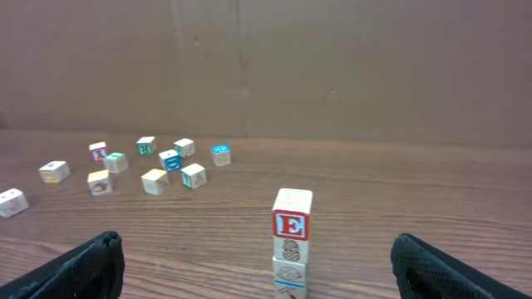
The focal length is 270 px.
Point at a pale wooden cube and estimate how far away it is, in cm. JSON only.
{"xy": [54, 171], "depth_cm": 49.0}
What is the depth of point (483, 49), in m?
0.488
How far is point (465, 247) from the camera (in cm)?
32.0
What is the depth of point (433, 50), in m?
0.505
